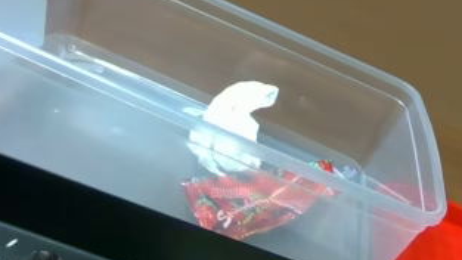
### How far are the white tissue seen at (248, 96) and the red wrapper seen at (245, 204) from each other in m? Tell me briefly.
Straight line: 0.123 m.

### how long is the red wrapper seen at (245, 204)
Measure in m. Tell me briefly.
Best guess, 0.075 m.

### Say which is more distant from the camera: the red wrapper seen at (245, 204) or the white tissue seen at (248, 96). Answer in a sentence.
The white tissue is the more distant one.

